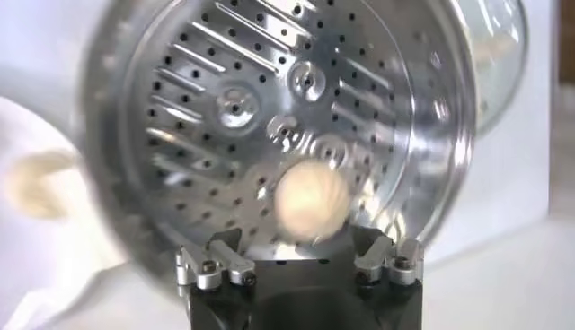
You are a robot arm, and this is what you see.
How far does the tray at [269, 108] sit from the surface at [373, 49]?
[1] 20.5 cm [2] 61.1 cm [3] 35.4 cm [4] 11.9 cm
[4]

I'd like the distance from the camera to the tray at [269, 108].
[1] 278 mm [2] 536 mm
[1]

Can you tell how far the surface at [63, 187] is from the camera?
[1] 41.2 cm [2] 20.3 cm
[2]

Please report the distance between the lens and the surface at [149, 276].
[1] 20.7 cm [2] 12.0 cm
[1]

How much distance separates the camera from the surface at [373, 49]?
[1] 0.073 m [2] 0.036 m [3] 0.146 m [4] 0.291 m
[4]

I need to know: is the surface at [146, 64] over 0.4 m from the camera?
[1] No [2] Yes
[1]

